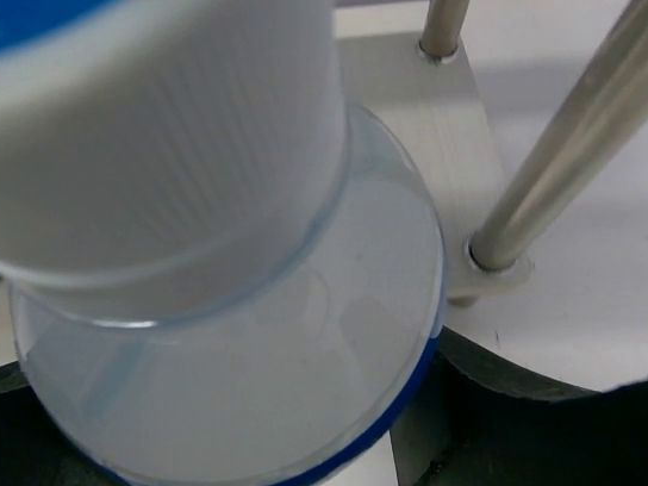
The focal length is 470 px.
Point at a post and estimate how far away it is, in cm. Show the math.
Position in the image: (573, 131)
Endpoints: (562, 103), (625, 144)
Span in the image = √((625 - 562)² + (144 - 103)²) = 75 px
True span ≈ 2.4 cm
Depth = focal length × true span / span in the image = 470 × 2.4 / 75 = 15.0 cm
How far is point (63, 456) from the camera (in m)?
0.072
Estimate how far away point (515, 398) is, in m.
0.055
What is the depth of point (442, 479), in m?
0.076
